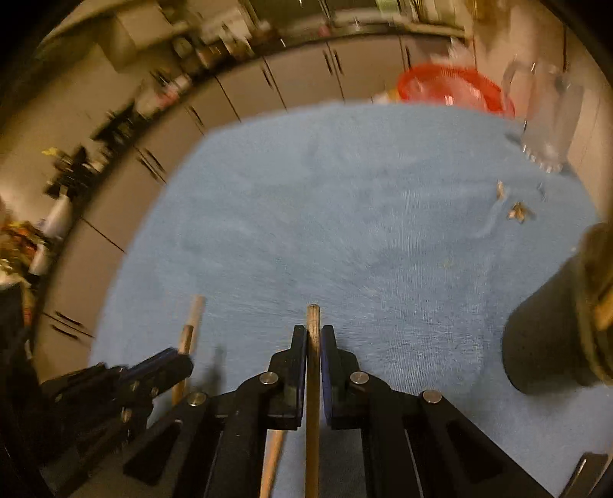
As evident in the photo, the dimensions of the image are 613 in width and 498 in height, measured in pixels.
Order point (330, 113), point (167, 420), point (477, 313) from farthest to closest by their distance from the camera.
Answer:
point (330, 113) → point (477, 313) → point (167, 420)

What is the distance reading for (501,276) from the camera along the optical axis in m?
0.137

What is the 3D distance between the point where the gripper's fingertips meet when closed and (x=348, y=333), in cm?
3.7

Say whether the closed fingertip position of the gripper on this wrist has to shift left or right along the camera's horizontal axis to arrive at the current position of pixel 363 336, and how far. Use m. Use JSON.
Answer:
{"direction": "right", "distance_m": 0.035}

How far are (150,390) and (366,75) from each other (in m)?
1.410

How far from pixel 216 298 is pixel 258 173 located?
170 millimetres

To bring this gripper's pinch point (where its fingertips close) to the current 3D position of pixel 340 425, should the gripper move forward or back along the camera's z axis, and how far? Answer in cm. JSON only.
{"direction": "back", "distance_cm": 6.5}

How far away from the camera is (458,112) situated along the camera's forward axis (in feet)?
0.820

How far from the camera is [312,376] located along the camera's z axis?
0.102 metres

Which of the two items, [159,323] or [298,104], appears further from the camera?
[298,104]

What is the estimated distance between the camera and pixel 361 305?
0.162m

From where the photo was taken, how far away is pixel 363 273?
6.82 inches

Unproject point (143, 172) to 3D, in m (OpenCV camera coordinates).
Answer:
(-0.763, -0.451, 0.806)

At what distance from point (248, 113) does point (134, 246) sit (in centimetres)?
139.4

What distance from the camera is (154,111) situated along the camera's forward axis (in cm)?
91.0

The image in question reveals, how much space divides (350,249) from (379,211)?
4.7cm

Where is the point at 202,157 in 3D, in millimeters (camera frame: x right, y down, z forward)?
(-204, -215, 377)

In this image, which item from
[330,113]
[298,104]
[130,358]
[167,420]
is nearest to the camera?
[167,420]

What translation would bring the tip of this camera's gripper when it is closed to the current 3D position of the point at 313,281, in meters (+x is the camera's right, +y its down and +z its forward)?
(0.002, -0.028, 0.053)

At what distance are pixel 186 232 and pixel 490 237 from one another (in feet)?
1.079

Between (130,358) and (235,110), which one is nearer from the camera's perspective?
(130,358)

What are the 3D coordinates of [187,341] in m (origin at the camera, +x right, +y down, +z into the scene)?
(-0.108, 0.063, 0.182)

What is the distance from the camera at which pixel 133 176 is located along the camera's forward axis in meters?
0.763

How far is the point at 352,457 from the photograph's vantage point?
0.375 ft

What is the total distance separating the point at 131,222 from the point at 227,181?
835mm

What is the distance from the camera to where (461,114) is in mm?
246

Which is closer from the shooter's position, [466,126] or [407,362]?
[407,362]
